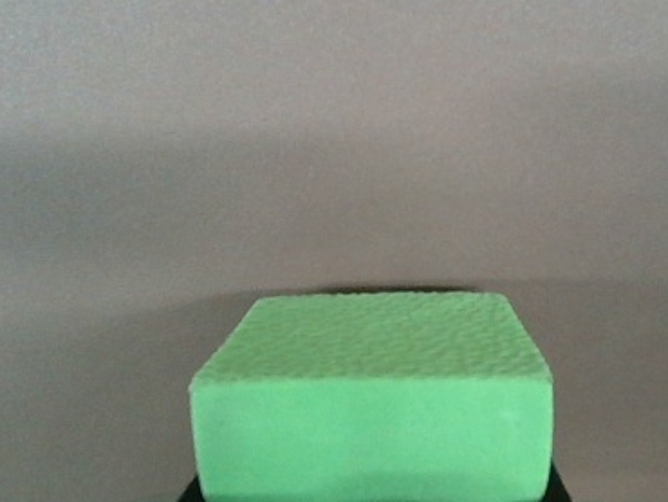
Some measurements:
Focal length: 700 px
Give me the range from the camera to the spot at pixel (121, 0). Measure in cm. Tell me briefly. Answer: Roughly 16.9cm from the viewpoint.
what's the real distance the spot at pixel (172, 141) to the spot at pixel (121, 0)
Measure in cm. Answer in a sentence. Answer: That's roughly 3.5cm.
Would you say the spot at pixel (454, 136) or the spot at pixel (470, 316) is farther from the camera? Tell me briefly. Answer: The spot at pixel (454, 136).
camera to the spot at pixel (584, 407) distance pls
Measure in cm. Tell me briefly. Answer: Depth: 18.8cm.
How far does the spot at pixel (445, 31) lie from the point of view of this shot, in cm? Answer in a sentence. Answer: I'd say 16.3cm.
The spot at pixel (584, 407) and the spot at pixel (517, 242): distance, in cm? Tell me briefly. Answer: 5.2cm or so.
